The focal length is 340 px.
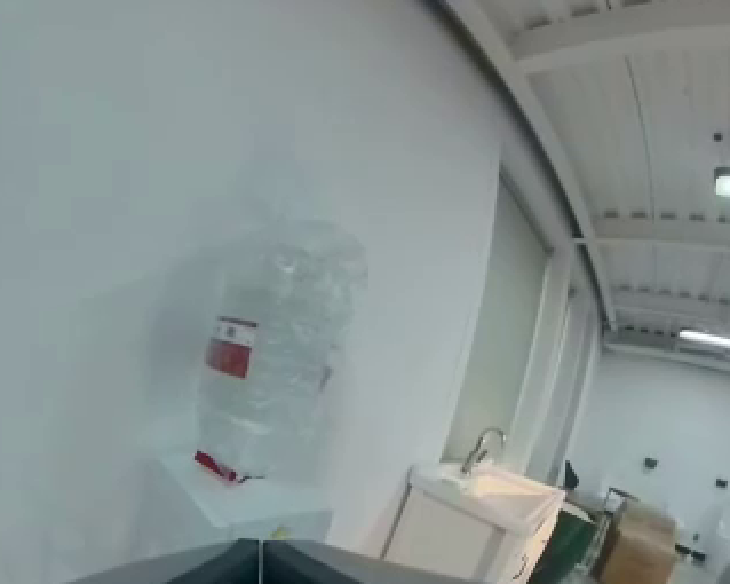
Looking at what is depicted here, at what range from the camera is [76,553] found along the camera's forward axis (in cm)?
43.4

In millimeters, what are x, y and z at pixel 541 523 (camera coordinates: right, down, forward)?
(730, 820, 1139)

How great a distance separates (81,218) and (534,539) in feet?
6.22

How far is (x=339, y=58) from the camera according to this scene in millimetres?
1043

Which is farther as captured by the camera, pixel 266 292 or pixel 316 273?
pixel 316 273

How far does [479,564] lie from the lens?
1049 mm

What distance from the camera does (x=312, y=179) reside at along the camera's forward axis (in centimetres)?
94.2

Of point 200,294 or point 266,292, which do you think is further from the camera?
point 200,294

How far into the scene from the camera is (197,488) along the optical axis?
1.604ft

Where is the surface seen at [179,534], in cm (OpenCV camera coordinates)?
(-31.6, 43.5, 45.8)

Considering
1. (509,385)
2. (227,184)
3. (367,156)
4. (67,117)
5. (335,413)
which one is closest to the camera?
(67,117)

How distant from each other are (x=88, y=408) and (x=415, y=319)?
1075mm

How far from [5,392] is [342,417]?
888 mm

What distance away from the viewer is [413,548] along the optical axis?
3.948ft

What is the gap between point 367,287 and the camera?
1.09 m

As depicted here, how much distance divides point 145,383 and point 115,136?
52.4 cm

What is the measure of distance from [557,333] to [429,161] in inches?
93.11

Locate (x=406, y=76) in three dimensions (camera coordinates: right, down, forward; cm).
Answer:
(18.5, -80.5, 129.5)

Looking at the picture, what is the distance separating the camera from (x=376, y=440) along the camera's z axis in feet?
3.78

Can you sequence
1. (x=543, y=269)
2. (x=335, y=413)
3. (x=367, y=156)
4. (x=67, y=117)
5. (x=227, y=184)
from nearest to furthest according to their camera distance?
(x=67, y=117), (x=227, y=184), (x=335, y=413), (x=367, y=156), (x=543, y=269)

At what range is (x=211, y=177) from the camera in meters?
0.73

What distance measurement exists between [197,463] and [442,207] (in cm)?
126.8

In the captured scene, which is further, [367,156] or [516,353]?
[516,353]
